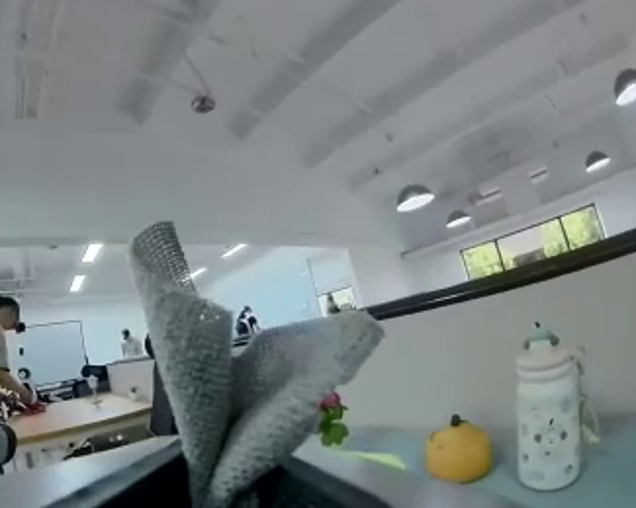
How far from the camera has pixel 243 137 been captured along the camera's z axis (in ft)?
12.270

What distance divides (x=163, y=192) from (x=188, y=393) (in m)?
3.155

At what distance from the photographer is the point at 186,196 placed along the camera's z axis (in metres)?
2.947

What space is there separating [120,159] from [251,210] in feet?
5.456

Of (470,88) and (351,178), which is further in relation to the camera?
(351,178)

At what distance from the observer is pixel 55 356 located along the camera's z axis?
2.737 m

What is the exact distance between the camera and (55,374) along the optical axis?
265.8 centimetres

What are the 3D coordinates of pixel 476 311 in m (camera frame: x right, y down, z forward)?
(0.281, 0.094, 0.516)

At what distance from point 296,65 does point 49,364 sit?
4879 millimetres

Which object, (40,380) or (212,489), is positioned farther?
(40,380)

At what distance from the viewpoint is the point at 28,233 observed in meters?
1.627

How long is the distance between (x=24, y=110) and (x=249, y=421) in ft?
10.615

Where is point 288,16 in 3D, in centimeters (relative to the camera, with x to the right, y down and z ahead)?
(-13.4, -226.3, 248.2)

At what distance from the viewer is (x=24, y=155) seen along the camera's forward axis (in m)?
1.710

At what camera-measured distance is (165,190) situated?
2765 millimetres

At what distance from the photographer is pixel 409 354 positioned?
580 mm

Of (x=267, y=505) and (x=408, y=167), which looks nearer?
(x=267, y=505)

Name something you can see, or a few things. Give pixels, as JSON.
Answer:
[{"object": "grey cloth", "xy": [229, 381]}]
